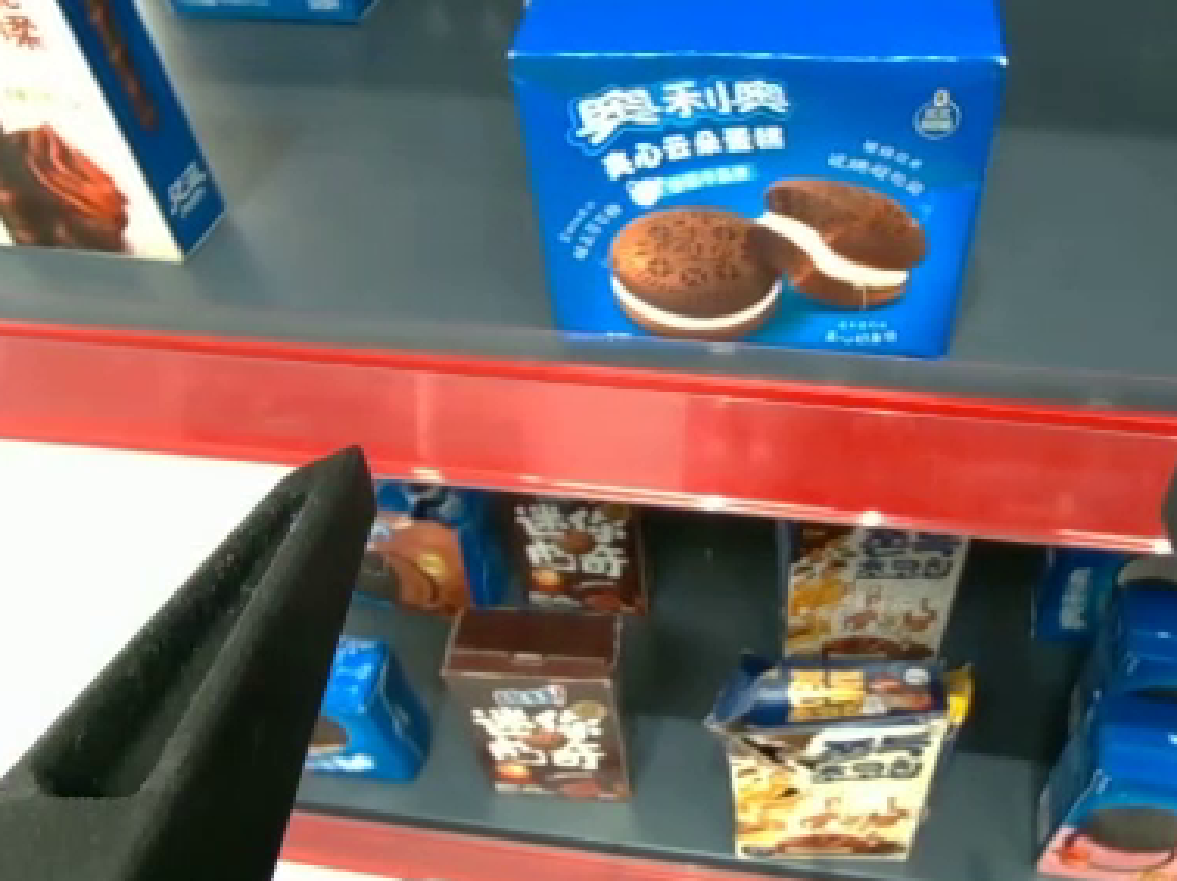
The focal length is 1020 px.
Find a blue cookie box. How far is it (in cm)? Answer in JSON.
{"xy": [758, 157], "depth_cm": 22.8}
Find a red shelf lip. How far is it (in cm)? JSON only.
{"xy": [4, 375], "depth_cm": 30.8}
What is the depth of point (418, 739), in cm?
64.8
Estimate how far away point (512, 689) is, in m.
0.553
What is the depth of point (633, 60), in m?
0.216
